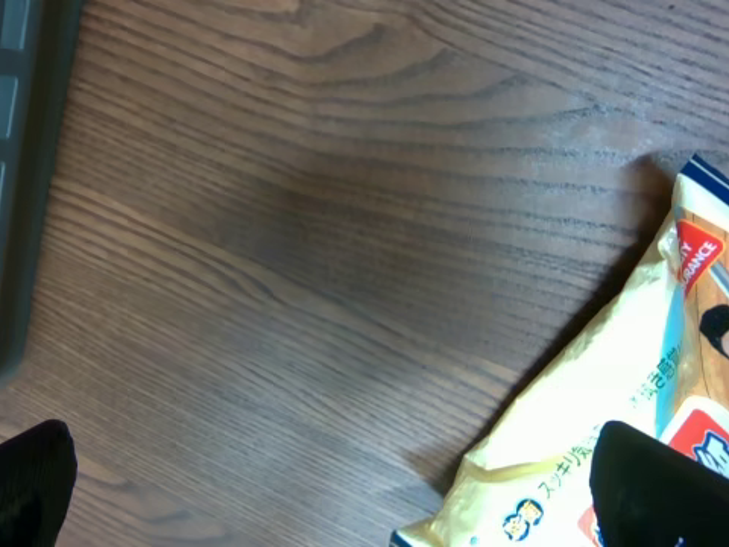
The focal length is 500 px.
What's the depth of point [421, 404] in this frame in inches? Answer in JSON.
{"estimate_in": 9.8}
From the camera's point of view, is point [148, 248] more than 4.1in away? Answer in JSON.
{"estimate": true}
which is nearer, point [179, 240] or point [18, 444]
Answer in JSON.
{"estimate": "point [18, 444]"}
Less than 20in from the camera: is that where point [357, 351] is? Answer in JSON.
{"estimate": true}
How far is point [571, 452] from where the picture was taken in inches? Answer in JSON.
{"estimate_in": 8.9}
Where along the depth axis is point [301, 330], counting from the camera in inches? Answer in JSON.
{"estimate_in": 9.8}
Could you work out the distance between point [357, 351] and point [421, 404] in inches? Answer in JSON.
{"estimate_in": 1.6}
